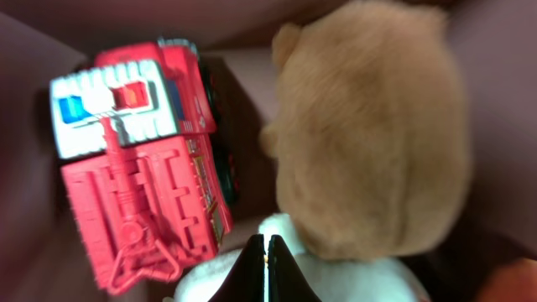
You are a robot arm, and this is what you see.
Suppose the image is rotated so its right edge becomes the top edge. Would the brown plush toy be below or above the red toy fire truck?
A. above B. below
A.
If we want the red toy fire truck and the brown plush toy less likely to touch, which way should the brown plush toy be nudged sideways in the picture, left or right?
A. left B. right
B.
